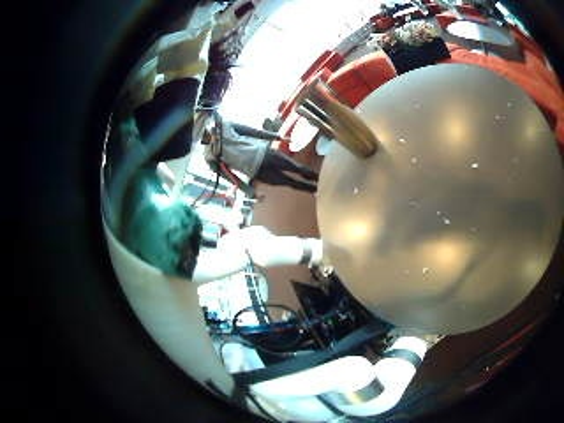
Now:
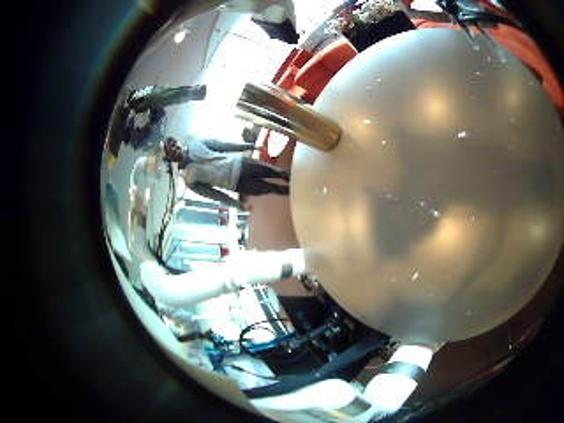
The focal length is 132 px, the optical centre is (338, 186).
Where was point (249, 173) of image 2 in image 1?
[271, 163]
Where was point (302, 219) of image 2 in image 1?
[327, 213]
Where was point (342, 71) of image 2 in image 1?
[384, 88]
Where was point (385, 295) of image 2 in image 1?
[395, 286]
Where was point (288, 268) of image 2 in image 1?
[308, 255]
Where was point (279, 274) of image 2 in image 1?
[299, 259]
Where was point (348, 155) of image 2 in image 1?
[380, 166]
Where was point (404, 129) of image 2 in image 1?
[431, 153]
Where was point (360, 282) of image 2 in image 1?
[375, 274]
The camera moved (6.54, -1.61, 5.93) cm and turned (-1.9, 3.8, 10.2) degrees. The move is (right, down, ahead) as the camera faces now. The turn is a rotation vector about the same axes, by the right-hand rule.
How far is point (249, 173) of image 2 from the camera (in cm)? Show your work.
Match in image 1: (271, 163)
Lens distortion: too large to triangulate
Depth ≈ 104.7 cm
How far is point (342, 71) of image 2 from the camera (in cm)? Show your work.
Match in image 1: (384, 88)
Lens distortion: too large to triangulate
Depth ≈ 42.6 cm
